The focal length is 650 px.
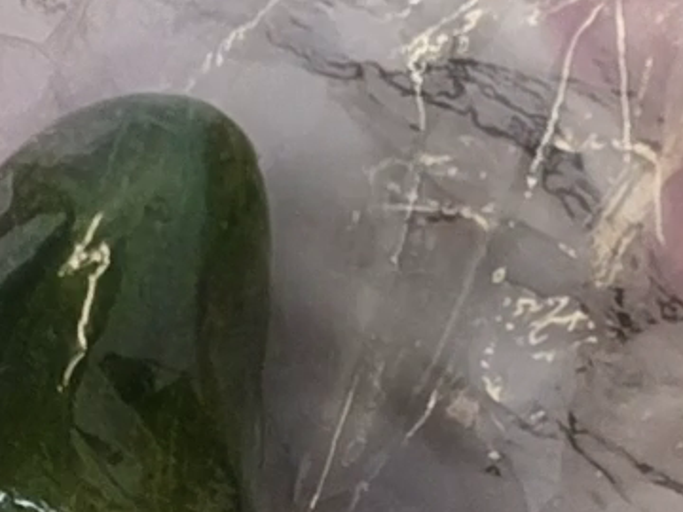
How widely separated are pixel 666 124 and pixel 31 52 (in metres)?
0.135

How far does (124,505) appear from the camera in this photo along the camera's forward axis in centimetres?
7.5

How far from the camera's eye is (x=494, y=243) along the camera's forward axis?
0.345ft

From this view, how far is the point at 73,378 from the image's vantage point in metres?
0.075

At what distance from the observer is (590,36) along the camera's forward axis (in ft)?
0.330

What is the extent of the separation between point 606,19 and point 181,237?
7.7 centimetres

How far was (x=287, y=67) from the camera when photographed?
117mm

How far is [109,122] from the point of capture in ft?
0.284

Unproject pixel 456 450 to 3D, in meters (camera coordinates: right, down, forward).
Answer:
(0.019, 0.033, 0.107)

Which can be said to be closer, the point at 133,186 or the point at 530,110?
the point at 133,186

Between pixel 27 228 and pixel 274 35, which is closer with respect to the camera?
pixel 27 228

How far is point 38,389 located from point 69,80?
0.270 feet

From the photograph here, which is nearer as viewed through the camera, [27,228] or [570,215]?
[27,228]

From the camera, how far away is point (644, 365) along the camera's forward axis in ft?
0.320

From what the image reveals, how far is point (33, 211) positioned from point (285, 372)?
5.4 centimetres

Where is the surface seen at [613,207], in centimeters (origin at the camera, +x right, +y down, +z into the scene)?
(4.4, -0.8, 9.9)

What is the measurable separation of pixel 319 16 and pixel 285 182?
32 mm

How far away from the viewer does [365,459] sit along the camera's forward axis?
111mm

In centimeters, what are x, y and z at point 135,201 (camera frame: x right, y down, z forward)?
(-2.6, -0.7, 8.1)

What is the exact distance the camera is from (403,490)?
0.109 metres

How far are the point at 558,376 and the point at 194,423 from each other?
5.8 cm
